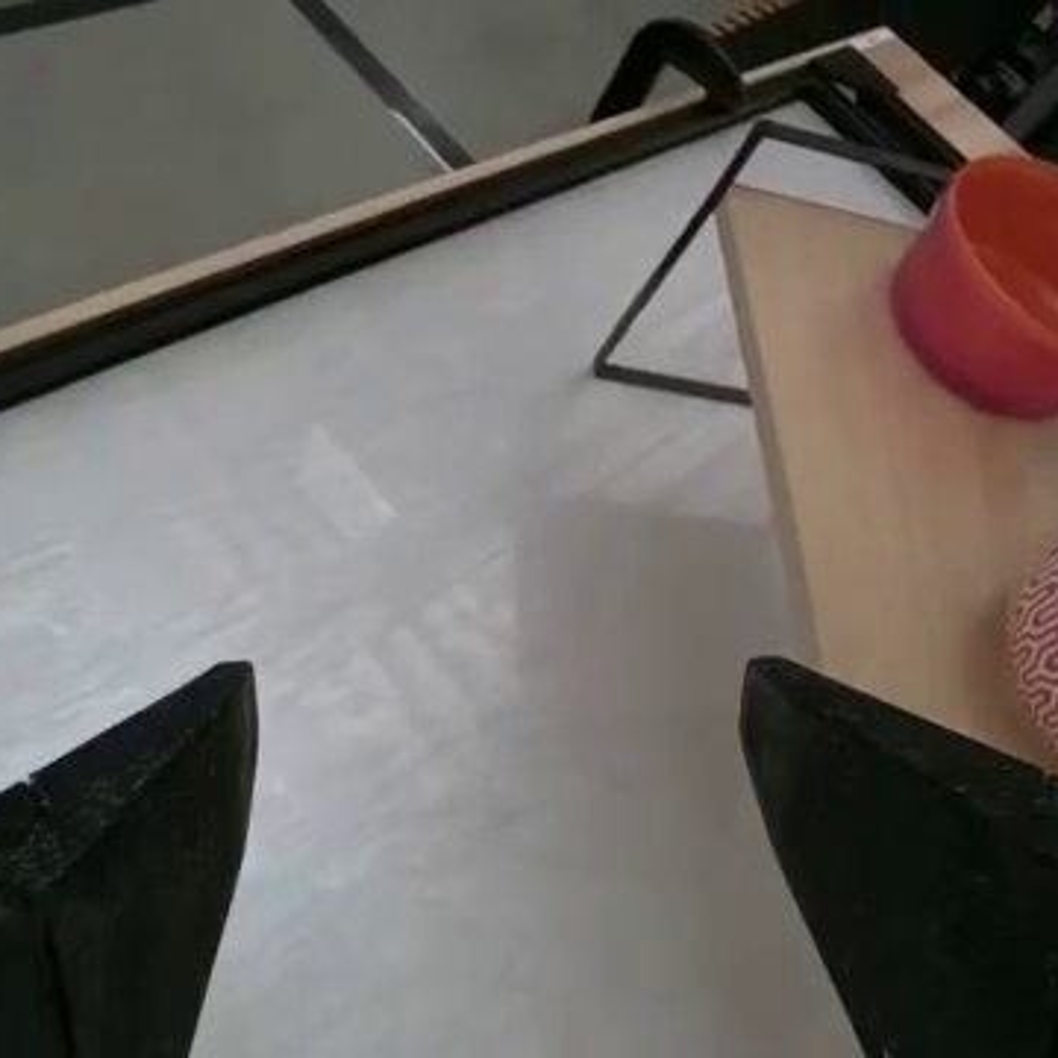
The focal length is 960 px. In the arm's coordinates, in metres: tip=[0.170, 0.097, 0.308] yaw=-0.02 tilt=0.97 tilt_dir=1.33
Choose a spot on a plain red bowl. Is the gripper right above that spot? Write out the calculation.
Plain red bowl: pixel (1044, 280)
Where the gripper would land: (203, 1022)
Offset right in the picture: about 0.323 m
Offset up in the picture: about 0.292 m
Picture right, in the arm's axes = (cos(yaw), sin(yaw)) = (cos(-0.02), sin(-0.02)) = (1.000, -0.020)
Picture up, in the arm's axes = (-sin(yaw), cos(yaw)) = (0.020, 1.000)
Move = offset right * picture right + offset up * picture up = 0.323 * (1.000, -0.020) + 0.292 * (0.020, 1.000) = (0.329, 0.286) m
Goal = tip + move = (0.170, 0.097) + (0.329, 0.286) = (0.499, 0.383) m
Length of the move = sqrt(0.329^2 + 0.286^2) = 0.436 m
Lined up (within 0.02 m)? 0.436 >= 0.02, so no
